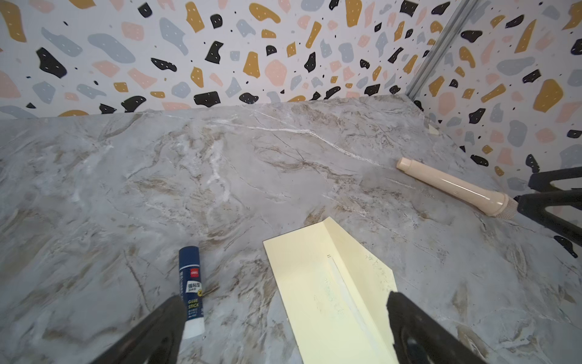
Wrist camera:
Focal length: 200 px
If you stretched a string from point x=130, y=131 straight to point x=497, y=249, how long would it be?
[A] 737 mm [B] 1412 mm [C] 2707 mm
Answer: A
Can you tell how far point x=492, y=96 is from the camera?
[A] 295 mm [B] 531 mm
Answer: B
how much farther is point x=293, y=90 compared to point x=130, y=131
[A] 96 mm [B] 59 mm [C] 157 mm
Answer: C
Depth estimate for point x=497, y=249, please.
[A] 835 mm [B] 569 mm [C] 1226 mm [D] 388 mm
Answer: D
